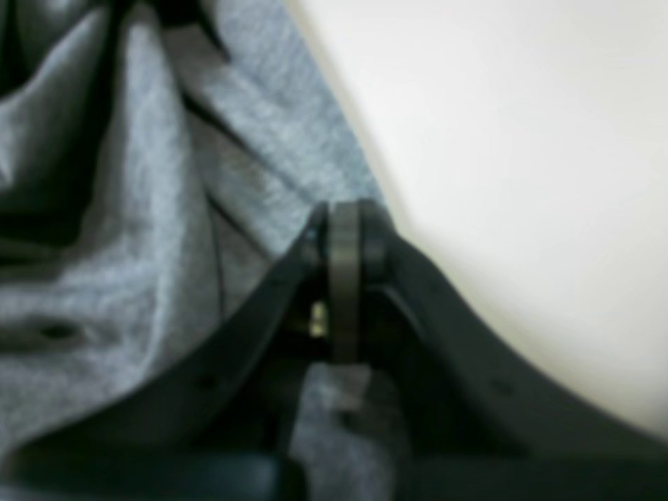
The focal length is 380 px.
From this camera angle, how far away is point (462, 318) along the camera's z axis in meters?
0.07

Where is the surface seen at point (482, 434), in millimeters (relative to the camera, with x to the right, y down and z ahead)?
(21, 26, 53)

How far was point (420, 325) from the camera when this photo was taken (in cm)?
7.1

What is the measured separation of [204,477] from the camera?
0.124 ft

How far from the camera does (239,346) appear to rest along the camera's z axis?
0.218 ft

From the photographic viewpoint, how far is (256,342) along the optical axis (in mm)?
67

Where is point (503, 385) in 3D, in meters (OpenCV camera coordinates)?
(0.026, 0.021, 0.057)

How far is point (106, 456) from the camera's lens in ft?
0.13

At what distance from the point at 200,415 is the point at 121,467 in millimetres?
14

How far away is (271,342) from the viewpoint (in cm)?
6.9

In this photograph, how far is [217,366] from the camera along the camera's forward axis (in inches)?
2.44

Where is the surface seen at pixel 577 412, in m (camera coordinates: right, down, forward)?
(0.035, 0.023, 0.052)

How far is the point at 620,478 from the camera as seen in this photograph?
3.7cm
